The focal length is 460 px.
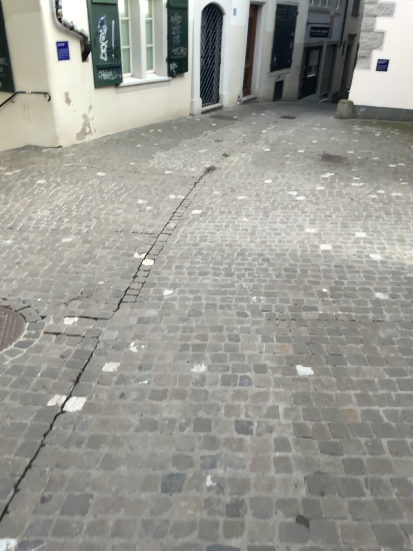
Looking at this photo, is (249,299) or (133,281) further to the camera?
(133,281)

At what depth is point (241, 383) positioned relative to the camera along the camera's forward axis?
7.66 feet

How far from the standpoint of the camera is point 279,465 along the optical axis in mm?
1829

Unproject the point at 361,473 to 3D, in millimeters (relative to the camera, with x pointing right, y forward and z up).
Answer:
(610, 1786, -799)

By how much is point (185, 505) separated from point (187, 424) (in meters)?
0.43

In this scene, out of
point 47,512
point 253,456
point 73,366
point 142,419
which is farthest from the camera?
point 73,366

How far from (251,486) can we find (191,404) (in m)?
0.54

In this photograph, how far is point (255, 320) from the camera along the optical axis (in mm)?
2932

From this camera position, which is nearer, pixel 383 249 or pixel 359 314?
pixel 359 314

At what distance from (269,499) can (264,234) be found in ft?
9.56

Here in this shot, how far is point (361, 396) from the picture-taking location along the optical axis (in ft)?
7.28

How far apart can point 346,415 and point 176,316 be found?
1.29 meters

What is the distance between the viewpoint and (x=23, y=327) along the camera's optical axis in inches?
111

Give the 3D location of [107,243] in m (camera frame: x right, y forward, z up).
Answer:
(-0.89, 4.13, 0.24)

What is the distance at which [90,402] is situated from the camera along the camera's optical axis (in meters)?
2.21

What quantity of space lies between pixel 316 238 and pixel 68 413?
2.84 metres

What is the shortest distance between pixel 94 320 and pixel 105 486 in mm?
1344

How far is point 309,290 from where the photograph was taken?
10.9ft

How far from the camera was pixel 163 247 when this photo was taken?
4.07 m

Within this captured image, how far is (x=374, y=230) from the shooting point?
14.5 ft

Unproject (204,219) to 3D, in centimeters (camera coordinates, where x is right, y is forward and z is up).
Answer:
(-1, 470, 51)

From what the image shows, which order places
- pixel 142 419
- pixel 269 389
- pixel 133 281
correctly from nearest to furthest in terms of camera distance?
1. pixel 142 419
2. pixel 269 389
3. pixel 133 281

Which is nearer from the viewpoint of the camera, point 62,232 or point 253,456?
point 253,456
